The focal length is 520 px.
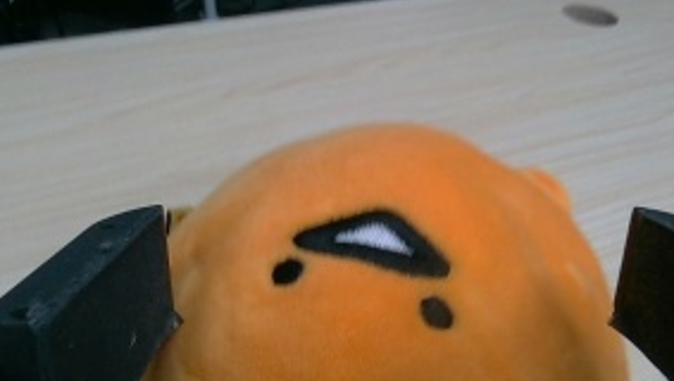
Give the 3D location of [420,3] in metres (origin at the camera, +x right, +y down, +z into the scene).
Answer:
(0.076, -0.169, 0.468)

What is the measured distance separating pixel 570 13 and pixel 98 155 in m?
0.415

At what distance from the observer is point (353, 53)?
1.273 feet

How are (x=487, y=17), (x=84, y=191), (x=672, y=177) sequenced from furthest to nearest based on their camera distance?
(x=487, y=17) → (x=672, y=177) → (x=84, y=191)

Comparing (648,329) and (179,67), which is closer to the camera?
(648,329)

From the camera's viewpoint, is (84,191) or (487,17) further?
(487,17)

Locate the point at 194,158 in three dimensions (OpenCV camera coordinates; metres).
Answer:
(-0.078, -0.018, 0.286)

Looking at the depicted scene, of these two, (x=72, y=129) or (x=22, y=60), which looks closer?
(x=72, y=129)

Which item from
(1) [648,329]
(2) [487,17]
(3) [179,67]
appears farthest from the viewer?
(2) [487,17]

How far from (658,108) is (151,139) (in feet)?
1.084

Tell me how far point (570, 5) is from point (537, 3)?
32mm

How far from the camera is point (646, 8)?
487 mm

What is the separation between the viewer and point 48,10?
1.625 metres

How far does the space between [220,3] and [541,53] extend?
188.5cm

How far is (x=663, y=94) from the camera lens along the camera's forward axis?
1.188ft

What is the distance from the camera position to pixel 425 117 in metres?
0.327

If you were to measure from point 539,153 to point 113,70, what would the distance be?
283 millimetres

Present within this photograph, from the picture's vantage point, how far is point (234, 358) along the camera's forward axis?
9.9 cm

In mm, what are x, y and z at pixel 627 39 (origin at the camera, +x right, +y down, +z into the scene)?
(246, -128, 431)

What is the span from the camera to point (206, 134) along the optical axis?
0.994ft

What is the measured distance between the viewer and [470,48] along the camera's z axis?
40.3 centimetres

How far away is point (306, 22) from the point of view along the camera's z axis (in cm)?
42.6

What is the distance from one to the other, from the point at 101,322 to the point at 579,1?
0.538 m
